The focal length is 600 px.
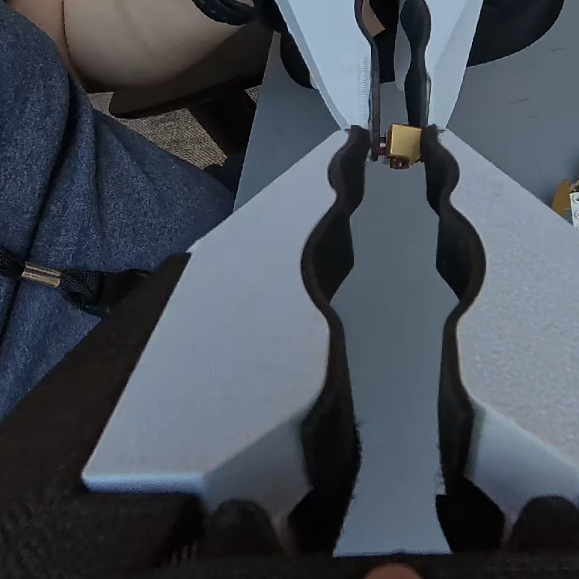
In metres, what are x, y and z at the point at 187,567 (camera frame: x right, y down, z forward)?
(-0.008, 0.023, 0.060)

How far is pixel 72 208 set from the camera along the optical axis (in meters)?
0.306

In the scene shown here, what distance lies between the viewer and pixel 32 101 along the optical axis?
1.001 ft

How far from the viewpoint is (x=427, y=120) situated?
151 mm

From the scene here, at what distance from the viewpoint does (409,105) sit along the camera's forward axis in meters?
0.158

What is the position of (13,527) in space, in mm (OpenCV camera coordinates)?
(-26, 22, 71)

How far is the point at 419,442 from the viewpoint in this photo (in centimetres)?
26.3

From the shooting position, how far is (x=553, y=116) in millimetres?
283

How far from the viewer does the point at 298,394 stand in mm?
77

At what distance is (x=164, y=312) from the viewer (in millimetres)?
91

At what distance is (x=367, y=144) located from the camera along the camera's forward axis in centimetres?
13.6
